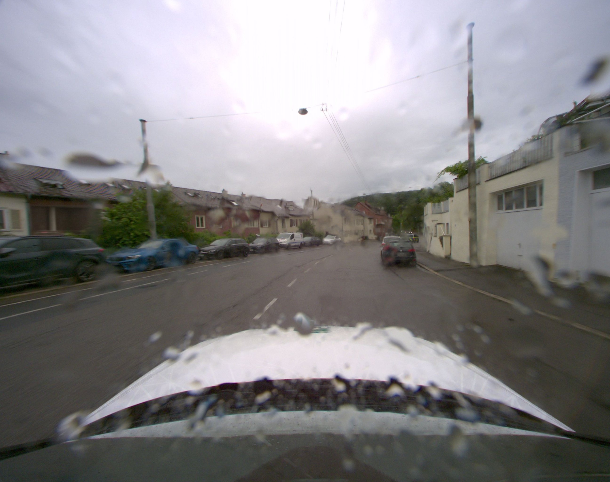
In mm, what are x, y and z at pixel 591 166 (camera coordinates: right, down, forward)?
(7079, -1810, 5726)

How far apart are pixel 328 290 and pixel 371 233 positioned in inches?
2315

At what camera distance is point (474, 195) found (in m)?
10.3

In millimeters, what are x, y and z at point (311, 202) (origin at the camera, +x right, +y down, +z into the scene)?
(420, -6255, 39442)

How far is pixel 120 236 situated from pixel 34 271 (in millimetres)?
7228

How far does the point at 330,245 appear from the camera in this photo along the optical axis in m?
37.2

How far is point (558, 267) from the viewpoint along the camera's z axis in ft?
21.4

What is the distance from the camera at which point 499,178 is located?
9134 mm

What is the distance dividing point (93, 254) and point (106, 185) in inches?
710

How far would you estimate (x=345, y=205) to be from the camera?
6377 centimetres

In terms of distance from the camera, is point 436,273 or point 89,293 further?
point 436,273

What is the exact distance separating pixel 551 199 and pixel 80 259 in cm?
1507

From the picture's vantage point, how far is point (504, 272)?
843cm

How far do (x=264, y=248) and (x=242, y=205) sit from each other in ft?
51.5

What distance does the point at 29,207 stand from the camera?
15494 mm

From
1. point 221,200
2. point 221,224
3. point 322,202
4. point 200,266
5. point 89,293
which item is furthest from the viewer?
point 322,202

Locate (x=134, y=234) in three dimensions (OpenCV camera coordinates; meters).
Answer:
(-10.12, -0.31, 13.19)

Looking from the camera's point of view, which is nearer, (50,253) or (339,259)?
(50,253)

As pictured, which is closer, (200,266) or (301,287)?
(301,287)

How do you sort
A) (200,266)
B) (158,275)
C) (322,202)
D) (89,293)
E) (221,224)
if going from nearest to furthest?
(89,293), (158,275), (200,266), (221,224), (322,202)

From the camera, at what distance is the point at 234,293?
6.40 meters

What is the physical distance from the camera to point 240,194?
124ft

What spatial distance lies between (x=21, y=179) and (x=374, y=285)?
82.8ft
